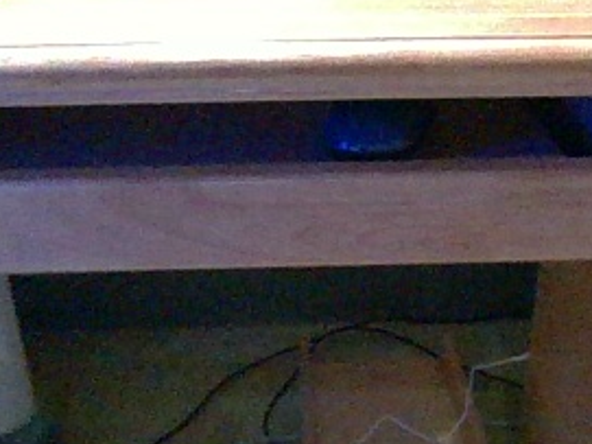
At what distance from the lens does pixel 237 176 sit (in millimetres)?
402

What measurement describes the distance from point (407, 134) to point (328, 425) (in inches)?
36.48

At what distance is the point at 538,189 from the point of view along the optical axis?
0.41m

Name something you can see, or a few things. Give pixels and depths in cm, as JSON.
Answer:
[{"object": "probable mouse", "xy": [374, 130], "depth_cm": 41.4}, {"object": "bench", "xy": [507, 9], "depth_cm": 44.5}]

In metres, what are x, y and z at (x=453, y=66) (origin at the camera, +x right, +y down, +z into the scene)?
(0.068, -0.066, 0.382)

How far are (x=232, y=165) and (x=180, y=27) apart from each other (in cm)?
7.1

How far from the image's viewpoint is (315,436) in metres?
1.25

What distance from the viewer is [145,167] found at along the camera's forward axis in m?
0.41

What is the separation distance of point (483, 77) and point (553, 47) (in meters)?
0.03

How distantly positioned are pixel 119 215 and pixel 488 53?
0.18 m

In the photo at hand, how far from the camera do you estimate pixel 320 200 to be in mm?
405

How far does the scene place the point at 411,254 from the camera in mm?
414

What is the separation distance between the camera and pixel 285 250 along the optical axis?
0.41m

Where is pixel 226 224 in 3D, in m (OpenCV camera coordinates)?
(-0.032, 0.002, 0.408)

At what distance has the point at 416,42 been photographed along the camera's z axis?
1.274 feet
